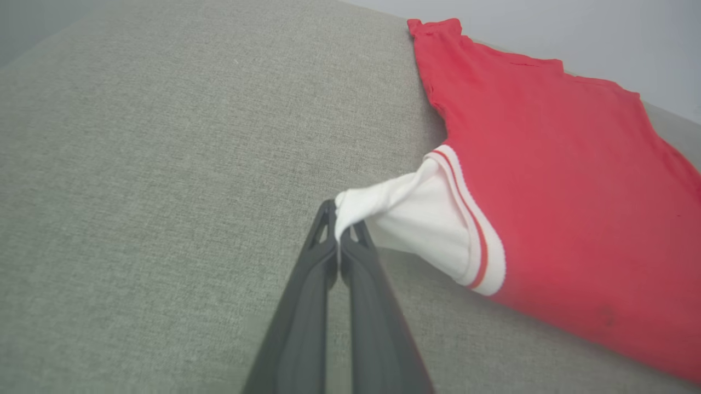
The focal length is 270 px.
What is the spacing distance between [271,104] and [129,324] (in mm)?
167

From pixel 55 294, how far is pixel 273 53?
237mm

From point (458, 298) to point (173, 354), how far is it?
0.512 ft

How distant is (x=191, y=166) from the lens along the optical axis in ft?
0.566

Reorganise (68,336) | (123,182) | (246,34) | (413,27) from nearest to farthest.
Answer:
1. (68,336)
2. (123,182)
3. (246,34)
4. (413,27)

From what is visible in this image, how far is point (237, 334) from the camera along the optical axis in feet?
0.442

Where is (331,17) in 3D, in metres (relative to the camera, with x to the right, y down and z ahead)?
(-0.021, -0.216, 0.333)

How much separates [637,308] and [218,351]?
0.214 meters

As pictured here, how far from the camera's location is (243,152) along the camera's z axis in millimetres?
184

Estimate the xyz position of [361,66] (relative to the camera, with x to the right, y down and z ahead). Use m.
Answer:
(0.013, -0.122, 0.266)

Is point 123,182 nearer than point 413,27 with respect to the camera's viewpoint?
Yes

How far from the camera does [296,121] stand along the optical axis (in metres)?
0.206

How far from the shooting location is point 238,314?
13.9 cm

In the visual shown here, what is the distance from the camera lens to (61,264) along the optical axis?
137mm

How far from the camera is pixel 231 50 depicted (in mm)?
249

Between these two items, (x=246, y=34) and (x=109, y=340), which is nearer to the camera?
(x=109, y=340)

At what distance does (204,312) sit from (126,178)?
0.098m

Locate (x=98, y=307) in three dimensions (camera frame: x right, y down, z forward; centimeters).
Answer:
(-12.7, 6.1, 13.1)

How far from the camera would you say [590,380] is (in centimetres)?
15.0

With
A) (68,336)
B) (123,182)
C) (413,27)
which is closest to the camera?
(68,336)

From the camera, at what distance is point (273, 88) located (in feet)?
0.737

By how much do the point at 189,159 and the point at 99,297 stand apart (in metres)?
0.090

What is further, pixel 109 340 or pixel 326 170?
pixel 326 170
